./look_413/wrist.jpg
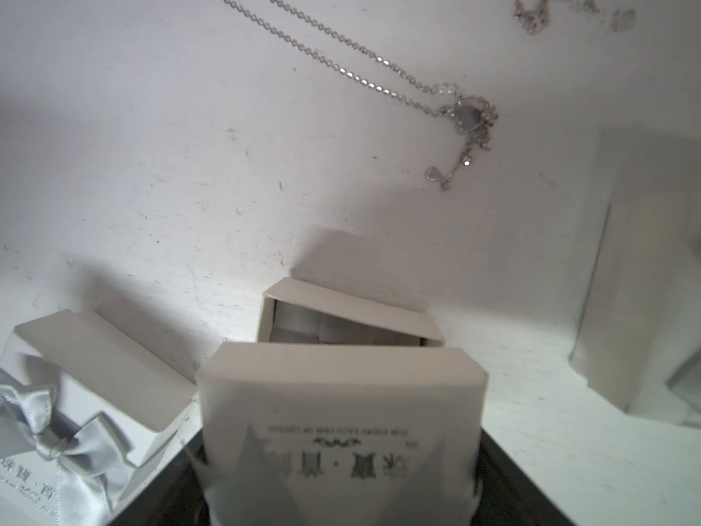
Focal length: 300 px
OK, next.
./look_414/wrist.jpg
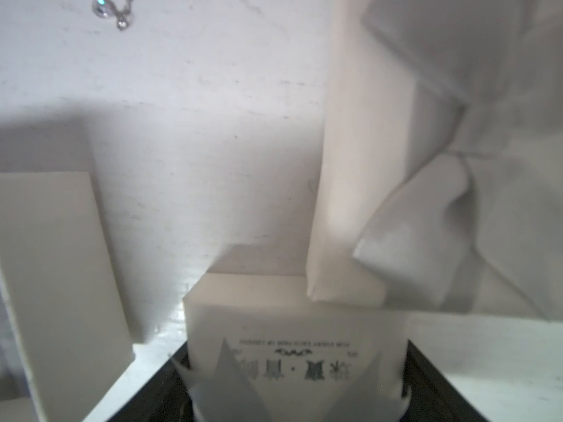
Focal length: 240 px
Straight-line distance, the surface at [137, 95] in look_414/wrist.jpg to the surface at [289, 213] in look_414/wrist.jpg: 6.4 cm.
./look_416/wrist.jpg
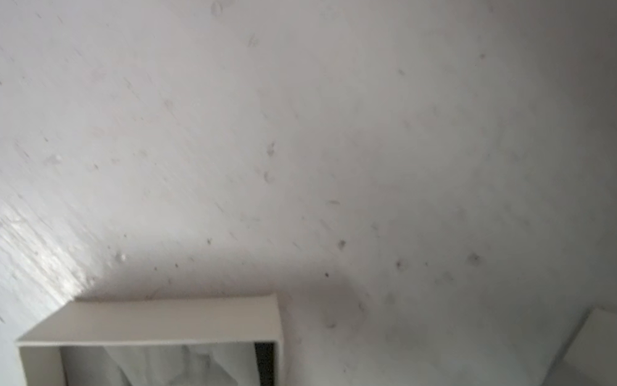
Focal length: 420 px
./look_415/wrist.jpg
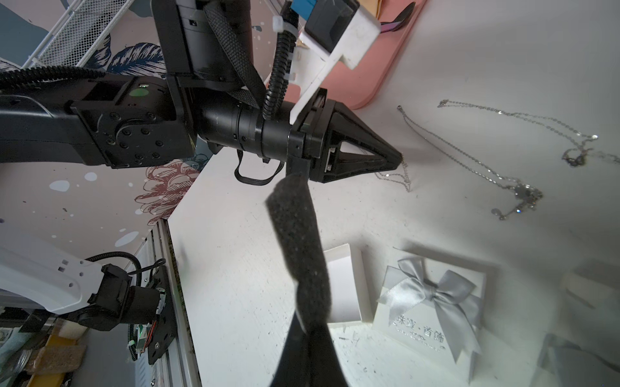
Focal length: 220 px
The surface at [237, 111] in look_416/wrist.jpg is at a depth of 13.1 cm.
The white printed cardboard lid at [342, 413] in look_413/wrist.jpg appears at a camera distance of 7.2 cm.
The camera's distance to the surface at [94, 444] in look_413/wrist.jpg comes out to 12.1 cm.
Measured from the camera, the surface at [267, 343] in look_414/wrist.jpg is 7.1 cm away.
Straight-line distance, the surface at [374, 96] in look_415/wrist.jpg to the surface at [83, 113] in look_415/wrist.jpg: 35.4 cm.
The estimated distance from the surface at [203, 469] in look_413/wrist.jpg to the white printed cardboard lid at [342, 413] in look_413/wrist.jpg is 3.7 cm.
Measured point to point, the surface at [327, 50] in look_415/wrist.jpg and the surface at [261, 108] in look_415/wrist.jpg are 7.2 cm apart.
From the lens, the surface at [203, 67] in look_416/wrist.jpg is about 12.8 cm away.
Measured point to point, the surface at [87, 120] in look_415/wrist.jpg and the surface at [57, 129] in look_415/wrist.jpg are 2.3 cm apart.
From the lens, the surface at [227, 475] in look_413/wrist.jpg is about 7.3 cm away.
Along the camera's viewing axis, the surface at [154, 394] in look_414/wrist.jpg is 6.8 cm out.
